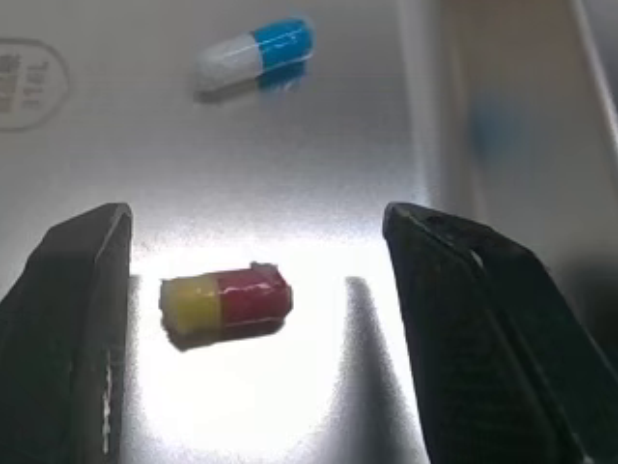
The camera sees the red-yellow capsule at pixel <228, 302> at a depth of 11.1 cm.
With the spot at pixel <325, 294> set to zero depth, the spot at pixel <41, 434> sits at -5.9 cm.
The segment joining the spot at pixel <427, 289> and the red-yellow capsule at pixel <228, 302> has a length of 3.3 cm.
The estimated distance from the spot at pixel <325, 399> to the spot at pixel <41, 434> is 5.8 cm.
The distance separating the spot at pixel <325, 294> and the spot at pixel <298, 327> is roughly 0.7 cm.
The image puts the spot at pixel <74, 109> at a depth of 12.8 cm.
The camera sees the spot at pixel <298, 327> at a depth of 11.7 cm.
